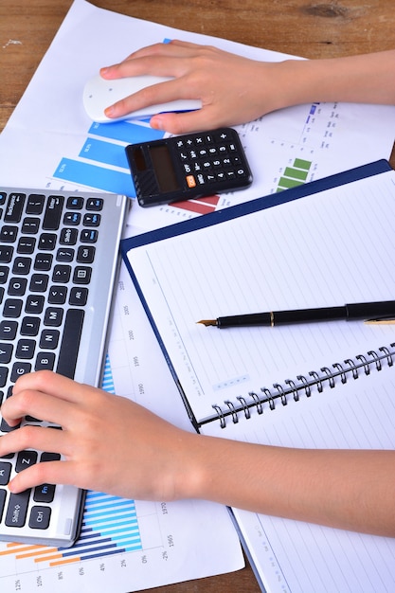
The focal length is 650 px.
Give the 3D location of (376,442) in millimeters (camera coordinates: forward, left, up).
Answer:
(609, -167, -136)

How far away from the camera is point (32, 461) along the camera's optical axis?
22.7 inches

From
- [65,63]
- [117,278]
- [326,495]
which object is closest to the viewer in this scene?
[326,495]

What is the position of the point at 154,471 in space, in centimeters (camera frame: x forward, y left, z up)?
(57, 4, -15)

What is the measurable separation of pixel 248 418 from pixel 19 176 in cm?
39

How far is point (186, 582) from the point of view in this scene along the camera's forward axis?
1.85ft

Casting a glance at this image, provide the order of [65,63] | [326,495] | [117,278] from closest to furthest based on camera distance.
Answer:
[326,495], [117,278], [65,63]

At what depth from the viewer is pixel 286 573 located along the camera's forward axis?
56 centimetres

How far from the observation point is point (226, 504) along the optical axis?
58cm

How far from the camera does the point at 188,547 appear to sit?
573 mm

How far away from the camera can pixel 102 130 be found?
799 millimetres

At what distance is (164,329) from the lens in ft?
2.19

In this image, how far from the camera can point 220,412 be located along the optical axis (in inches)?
24.5

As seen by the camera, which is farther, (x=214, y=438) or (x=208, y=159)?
(x=208, y=159)

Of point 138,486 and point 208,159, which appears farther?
point 208,159

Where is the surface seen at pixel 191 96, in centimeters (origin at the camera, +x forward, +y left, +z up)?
(80, 1, 25)

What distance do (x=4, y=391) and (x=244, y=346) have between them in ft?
0.77

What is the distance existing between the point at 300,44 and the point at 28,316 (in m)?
0.52

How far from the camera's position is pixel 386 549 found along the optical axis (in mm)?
563

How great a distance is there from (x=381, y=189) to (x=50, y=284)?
386mm

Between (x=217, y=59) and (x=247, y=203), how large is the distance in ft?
0.66

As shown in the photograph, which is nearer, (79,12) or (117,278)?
(117,278)

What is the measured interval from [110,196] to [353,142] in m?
0.30
